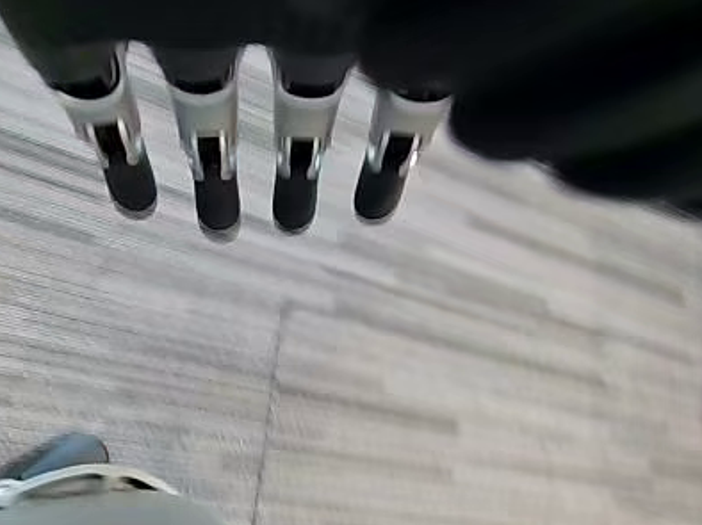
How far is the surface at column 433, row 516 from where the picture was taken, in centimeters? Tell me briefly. Maybe 67.9 centimetres.
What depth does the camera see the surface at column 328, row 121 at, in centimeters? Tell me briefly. Roughly 15.3 centimetres.
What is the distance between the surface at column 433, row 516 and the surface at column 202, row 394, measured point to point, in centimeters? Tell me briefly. 33.6 centimetres
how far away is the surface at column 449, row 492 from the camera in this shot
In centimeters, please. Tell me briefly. 70.2 centimetres, roughly.
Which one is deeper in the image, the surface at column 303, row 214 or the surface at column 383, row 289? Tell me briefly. Probably the surface at column 383, row 289.
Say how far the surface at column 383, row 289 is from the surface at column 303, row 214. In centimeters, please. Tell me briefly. Approximately 55.5 centimetres.
